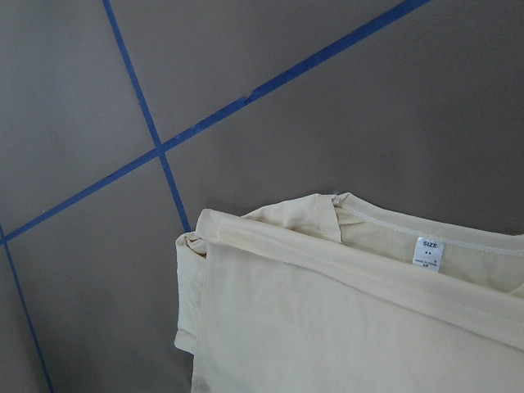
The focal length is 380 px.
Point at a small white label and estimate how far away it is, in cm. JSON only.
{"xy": [428, 250], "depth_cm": 30.6}
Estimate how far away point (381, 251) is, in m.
0.325
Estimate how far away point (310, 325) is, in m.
0.362
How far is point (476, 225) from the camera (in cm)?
29.0
